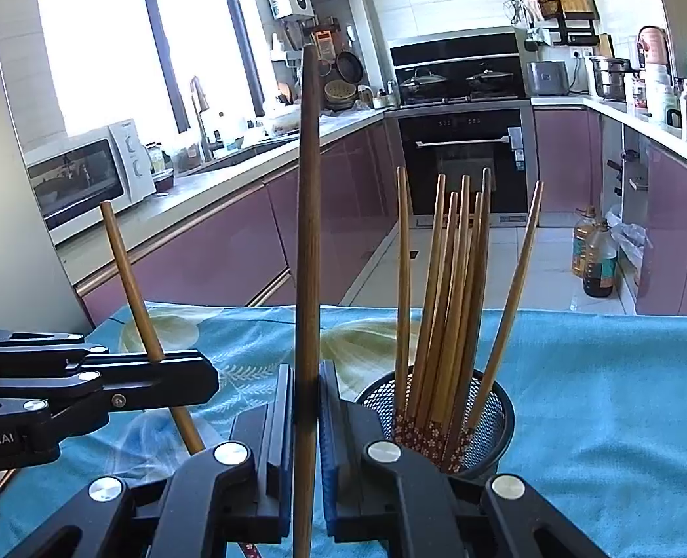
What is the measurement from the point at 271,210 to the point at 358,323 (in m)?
0.938

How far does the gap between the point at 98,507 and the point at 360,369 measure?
0.338 meters

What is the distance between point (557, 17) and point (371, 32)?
1.359 m

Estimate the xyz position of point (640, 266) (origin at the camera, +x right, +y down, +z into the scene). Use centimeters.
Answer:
(115.4, -4.4, 124.0)

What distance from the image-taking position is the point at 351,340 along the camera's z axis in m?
0.412

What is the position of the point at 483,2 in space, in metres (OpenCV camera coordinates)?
(1.026, -1.893, 2.181)

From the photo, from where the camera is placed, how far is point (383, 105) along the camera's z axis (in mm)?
2588

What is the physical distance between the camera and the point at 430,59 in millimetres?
2404

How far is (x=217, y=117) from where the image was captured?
1719mm

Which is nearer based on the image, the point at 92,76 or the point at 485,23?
the point at 92,76

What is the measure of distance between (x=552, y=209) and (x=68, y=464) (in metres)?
2.570

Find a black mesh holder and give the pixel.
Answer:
[485, 424]

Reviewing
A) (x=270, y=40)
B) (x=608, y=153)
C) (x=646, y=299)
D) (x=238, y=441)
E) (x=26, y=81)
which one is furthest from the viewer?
(x=270, y=40)

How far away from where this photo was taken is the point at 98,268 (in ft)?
2.324

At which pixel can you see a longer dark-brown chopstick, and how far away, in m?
(309, 217), 0.098 m

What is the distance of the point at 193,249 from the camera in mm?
961

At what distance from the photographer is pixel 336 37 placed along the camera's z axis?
2583mm

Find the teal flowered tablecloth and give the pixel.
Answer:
[639,414]

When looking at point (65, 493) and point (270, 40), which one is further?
point (270, 40)

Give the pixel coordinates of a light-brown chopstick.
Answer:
[131, 287]

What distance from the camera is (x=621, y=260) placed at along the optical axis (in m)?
1.465
